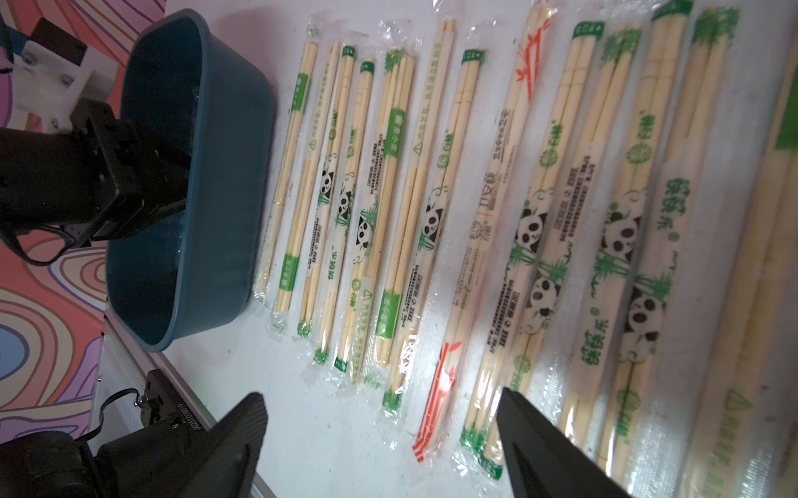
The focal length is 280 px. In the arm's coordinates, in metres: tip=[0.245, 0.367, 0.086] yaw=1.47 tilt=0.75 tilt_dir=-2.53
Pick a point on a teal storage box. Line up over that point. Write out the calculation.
Teal storage box: pixel (217, 127)
Going straight down, the gripper lands at: (455, 357)
Error right in the image ≈ -0.161 m
Error up in the image ≈ 0.142 m
Image right, in the arm's axes = (cos(yaw), sin(yaw)) = (cos(1.47), sin(1.47)) = (0.101, 0.995)
Image up, in the arm's axes = (-sin(yaw), cos(yaw)) = (-0.995, 0.101)
Move = error right * image right + error up * image up = -0.161 * (0.101, 0.995) + 0.142 * (-0.995, 0.101) = (-0.158, -0.146) m
New position = tip + move = (0.245, 0.367) + (-0.158, -0.146) = (0.087, 0.221) m
Distance to move = sqrt((-0.158)^2 + (-0.146)^2) = 0.215 m
Lined up already (within 0.02 m)? 0.215 >= 0.02, so no
